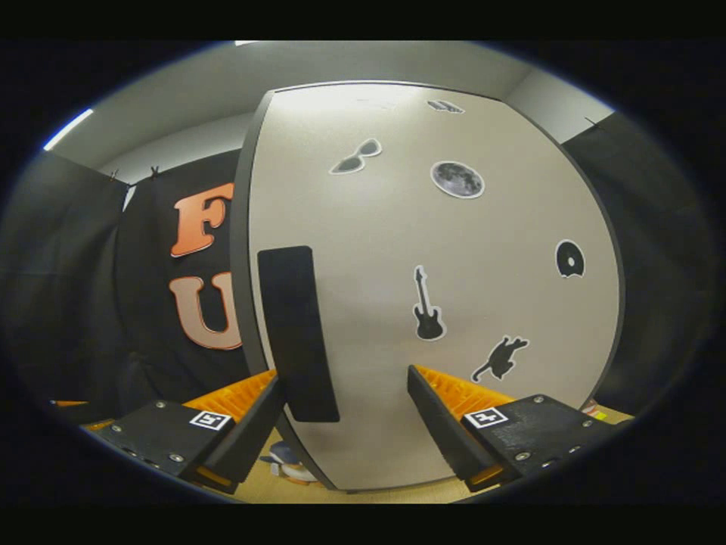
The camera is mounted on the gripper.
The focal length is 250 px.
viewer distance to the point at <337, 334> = 0.151 metres.
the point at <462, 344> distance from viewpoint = 0.156 metres.
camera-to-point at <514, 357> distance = 0.157 metres.
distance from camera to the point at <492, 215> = 0.171 metres.
